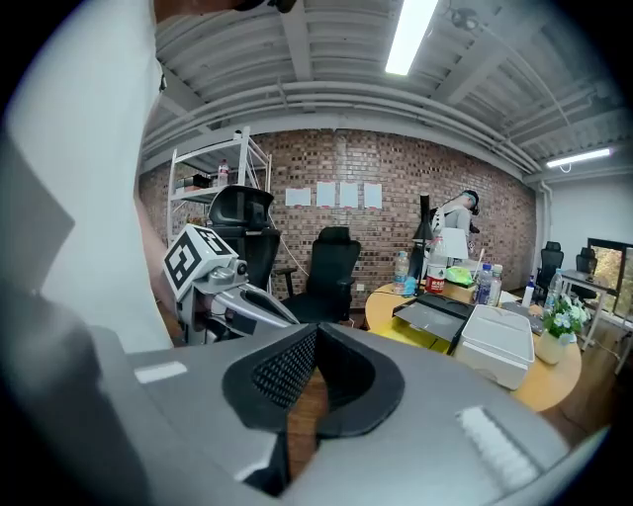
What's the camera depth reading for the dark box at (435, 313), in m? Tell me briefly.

Close to 0.39 m.

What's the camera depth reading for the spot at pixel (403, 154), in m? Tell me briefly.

Close to 1.48 m.

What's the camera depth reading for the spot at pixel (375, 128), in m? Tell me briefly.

Close to 1.44 m.

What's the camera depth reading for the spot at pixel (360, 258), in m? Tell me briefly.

Close to 1.72 m.

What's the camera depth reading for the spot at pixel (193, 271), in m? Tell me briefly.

Close to 0.13 m.

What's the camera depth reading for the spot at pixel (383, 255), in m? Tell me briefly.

Close to 1.69 m.

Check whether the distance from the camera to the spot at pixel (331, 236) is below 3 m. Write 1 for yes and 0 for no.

1

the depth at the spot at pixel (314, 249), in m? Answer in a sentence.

I'd say 1.51 m.

